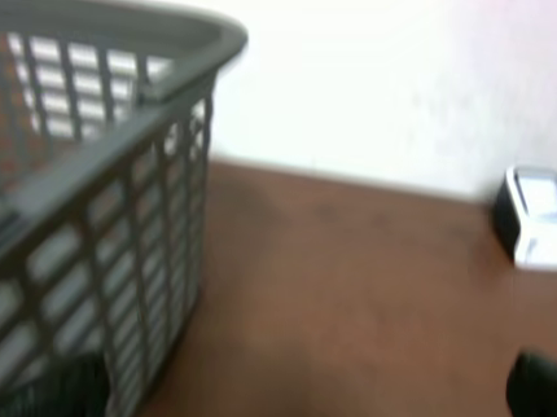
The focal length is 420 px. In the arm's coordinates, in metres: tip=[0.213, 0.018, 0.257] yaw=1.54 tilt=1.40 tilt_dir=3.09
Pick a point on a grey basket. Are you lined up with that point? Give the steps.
Grey basket: pixel (49, 86)
Where the gripper would land if lowered vertically: below the picture
Offset right in the picture: about -0.221 m
Offset up in the picture: about 0.315 m
Picture right, in the arm's axes = (cos(yaw), sin(yaw)) = (cos(1.54), sin(1.54)) = (0.031, 1.000)
Picture up, in the arm's axes = (-sin(yaw), cos(yaw)) = (-1.000, 0.031)
Move = offset right * picture right + offset up * picture up = -0.221 * (0.031, 1.000) + 0.315 * (-1.000, 0.031) = (-0.322, -0.211) m
New position = tip + move = (0.213, 0.018) + (-0.322, -0.211) = (-0.109, -0.193) m
Length of the move = sqrt((-0.322)^2 + (-0.211)^2) = 0.385 m
Lined up (within 0.02 m)? 0.385 >= 0.02, so no
